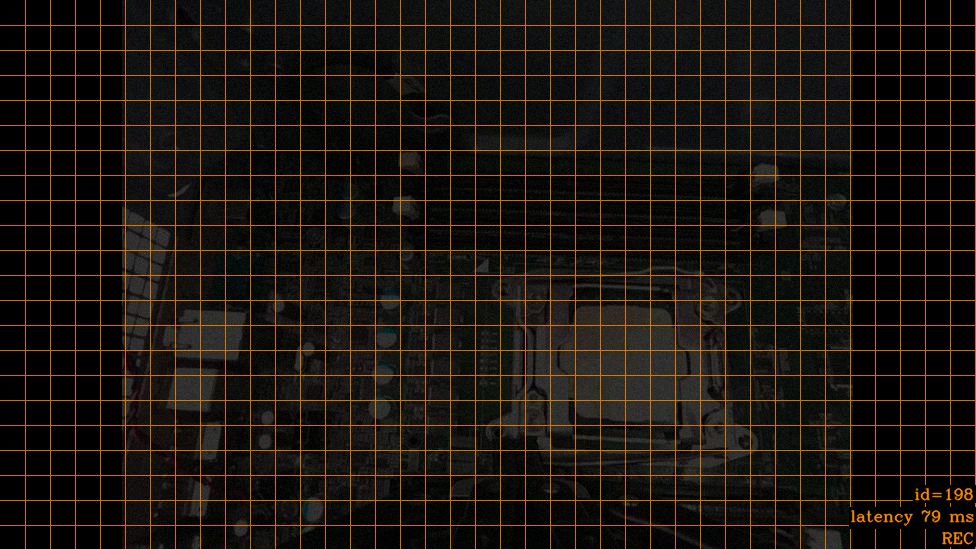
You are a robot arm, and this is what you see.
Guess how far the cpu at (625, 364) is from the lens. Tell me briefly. Depth: 0.172 metres.
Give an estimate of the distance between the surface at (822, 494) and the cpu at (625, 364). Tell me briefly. 0.087 metres or so.
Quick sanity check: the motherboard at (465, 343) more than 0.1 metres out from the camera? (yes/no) Yes.
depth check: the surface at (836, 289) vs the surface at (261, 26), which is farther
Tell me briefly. The surface at (836, 289), I'd say.
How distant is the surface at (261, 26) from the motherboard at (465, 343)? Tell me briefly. 0.128 metres
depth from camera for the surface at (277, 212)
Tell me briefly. 0.199 metres, roughly.
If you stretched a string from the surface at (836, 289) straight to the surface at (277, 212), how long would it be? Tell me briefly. Roughly 0.241 metres.
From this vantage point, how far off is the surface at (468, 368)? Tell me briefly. Roughly 0.179 metres from the viewpoint.
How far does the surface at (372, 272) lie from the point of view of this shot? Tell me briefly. I'd say 0.191 metres.
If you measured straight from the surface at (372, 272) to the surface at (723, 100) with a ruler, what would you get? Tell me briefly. Roughly 0.152 metres.
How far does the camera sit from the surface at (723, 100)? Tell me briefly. Looks like 0.166 metres.
